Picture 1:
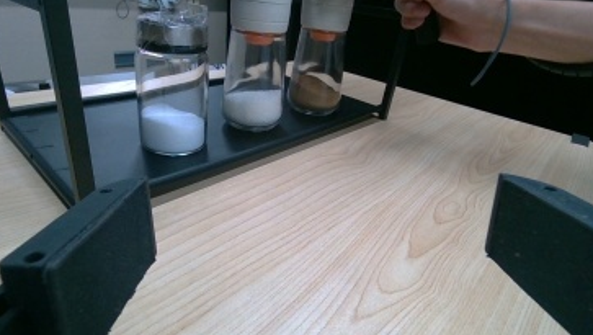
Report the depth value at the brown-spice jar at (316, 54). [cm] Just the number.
43.1
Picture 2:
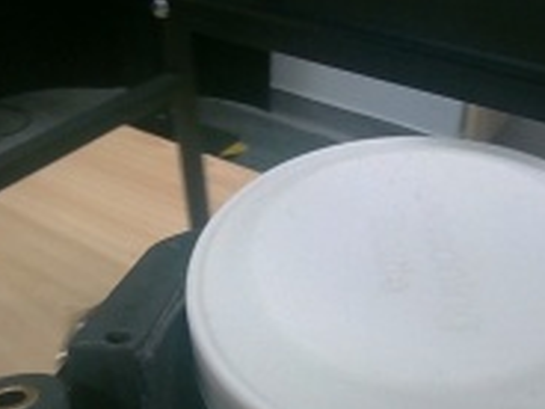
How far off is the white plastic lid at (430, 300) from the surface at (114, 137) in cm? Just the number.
58.0
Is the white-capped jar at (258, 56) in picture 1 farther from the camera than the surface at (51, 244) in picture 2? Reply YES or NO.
NO
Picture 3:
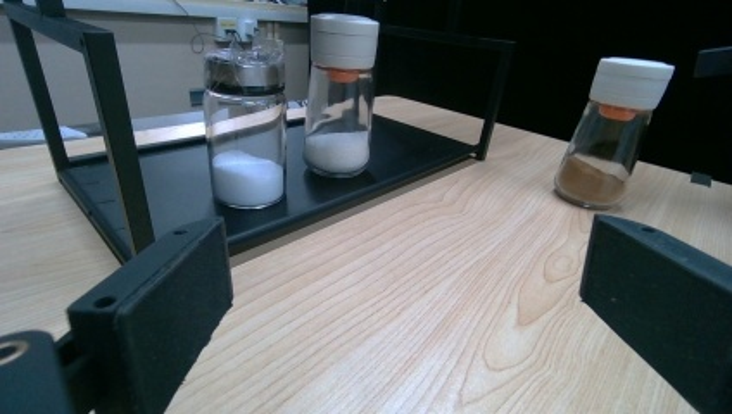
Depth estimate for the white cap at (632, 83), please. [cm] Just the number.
32.6
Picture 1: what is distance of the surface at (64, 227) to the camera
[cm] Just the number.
6.4
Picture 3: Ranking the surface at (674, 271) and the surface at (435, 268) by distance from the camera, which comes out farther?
surface at (435, 268)
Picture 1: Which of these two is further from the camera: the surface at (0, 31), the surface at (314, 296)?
surface at (0, 31)
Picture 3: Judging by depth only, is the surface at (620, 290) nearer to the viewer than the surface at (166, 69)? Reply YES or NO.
YES
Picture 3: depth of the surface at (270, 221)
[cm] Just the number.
29.5
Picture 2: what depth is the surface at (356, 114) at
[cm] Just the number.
186.7
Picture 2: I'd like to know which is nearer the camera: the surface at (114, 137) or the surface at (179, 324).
surface at (179, 324)
